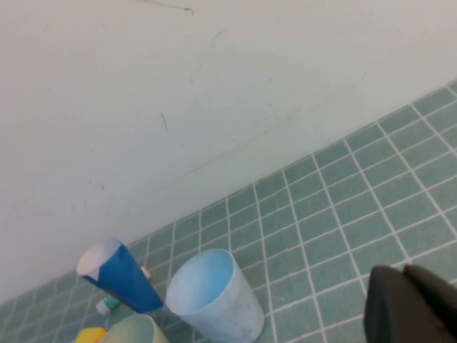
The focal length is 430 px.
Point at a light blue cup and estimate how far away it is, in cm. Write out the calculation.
Position in the image: (210, 293)
Opposite edges: (185, 321), (248, 284)
Apparent size = √((248 − 185)² + (321 − 284)²) = 73 px
Actual size ≈ 7.0 cm
Distance = focal length × actual size ÷ apparent size = 430 × 7.0 ÷ 73 = 41.2 cm
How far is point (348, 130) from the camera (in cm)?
59.0
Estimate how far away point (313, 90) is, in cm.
55.5
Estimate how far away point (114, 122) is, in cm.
56.9
